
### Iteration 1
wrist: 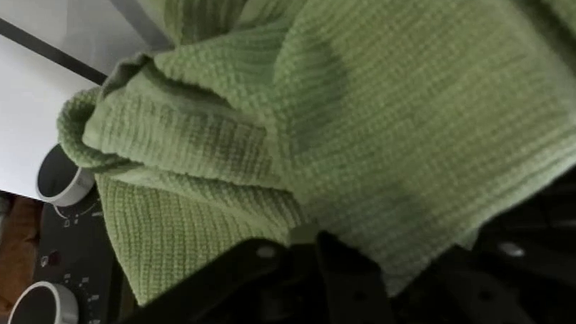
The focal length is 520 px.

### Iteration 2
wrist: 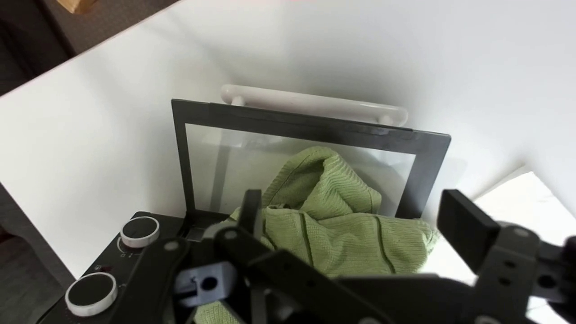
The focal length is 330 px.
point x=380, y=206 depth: 357 mm.
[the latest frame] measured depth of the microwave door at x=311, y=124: 325 mm.
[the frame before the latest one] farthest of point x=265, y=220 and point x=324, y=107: Point x=265, y=220.
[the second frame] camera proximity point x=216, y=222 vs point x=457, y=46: Point x=457, y=46.
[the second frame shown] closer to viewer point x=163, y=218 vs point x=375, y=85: Point x=375, y=85.
